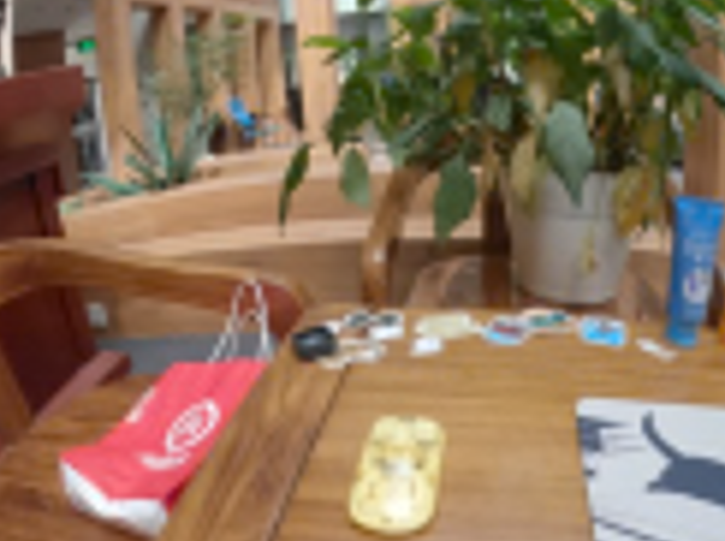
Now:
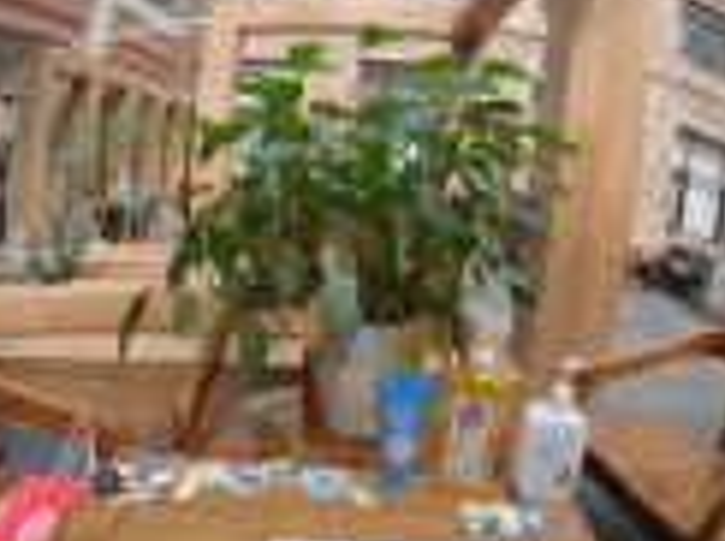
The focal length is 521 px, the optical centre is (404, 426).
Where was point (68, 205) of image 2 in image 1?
[167, 125]
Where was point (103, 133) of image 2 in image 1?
[194, 52]
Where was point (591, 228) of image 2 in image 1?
out of view
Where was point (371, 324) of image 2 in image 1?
[594, 167]
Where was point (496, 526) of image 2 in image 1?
out of view
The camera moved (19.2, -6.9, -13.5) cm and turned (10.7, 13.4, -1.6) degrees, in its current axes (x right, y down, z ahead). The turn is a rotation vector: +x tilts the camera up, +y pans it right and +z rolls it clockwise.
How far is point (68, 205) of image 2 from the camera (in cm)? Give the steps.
In image 1: (167, 125)
Lens distortion: too large to triangulate
Estimated depth ≈ 451.1 cm
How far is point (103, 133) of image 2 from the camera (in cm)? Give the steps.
In image 1: (194, 52)
Lens distortion: too large to triangulate
Estimated depth ≈ 464.6 cm
